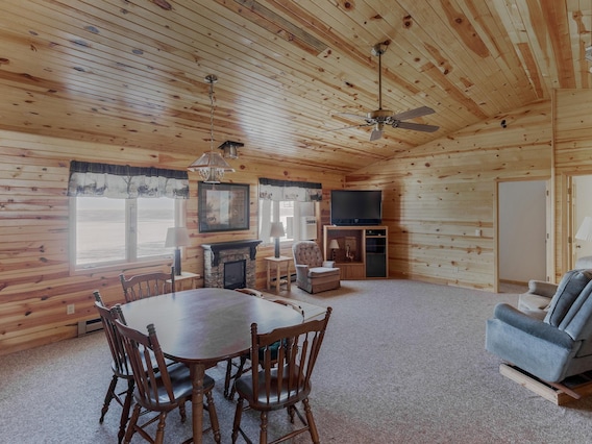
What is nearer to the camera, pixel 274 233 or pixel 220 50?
pixel 220 50

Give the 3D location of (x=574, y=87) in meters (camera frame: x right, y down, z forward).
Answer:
(4.27, -2.07, 4.82)

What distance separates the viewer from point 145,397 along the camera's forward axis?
6.30 ft

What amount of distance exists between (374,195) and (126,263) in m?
5.02

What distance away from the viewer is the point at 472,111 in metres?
5.49

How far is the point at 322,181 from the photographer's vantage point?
760cm

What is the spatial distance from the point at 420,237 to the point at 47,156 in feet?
21.2

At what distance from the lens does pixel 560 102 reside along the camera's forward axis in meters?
5.11

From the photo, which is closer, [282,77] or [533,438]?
[533,438]

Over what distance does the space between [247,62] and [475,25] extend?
7.48 ft

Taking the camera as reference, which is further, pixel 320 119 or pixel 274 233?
pixel 274 233

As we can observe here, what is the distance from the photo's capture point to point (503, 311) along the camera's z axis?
2.89 metres

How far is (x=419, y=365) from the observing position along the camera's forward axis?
10.5 ft

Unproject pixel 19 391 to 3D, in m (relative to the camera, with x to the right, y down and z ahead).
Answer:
(-2.38, 1.46, 2.91)

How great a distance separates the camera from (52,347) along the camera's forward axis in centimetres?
382

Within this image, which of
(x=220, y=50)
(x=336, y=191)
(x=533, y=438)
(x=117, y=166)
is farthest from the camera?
(x=336, y=191)

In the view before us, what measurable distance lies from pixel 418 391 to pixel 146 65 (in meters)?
3.77

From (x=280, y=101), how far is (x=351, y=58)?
3.49ft

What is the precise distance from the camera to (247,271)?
19.3 ft

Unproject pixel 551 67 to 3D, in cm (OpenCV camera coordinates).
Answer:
(336, -203, 414)

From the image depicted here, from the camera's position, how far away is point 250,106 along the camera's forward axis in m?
4.12

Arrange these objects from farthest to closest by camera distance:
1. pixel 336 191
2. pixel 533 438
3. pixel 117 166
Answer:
pixel 336 191 → pixel 117 166 → pixel 533 438

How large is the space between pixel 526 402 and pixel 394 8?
3.46 m
